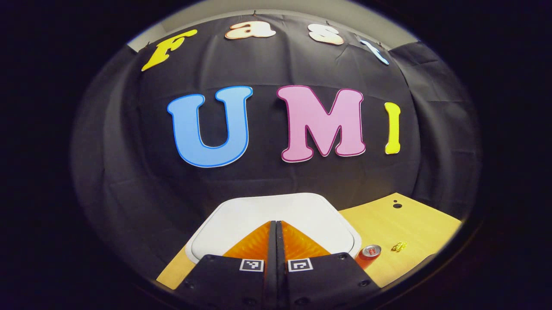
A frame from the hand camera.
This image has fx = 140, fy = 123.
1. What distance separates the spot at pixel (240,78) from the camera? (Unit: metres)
0.390 m.
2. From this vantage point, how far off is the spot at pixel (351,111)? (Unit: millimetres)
448 mm.
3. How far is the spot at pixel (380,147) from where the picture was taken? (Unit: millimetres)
507 mm.
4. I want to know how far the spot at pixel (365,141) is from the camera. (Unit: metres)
0.494 m.
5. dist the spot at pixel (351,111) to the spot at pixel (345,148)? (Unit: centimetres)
17.1 cm.
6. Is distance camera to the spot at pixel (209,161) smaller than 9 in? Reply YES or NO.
NO.
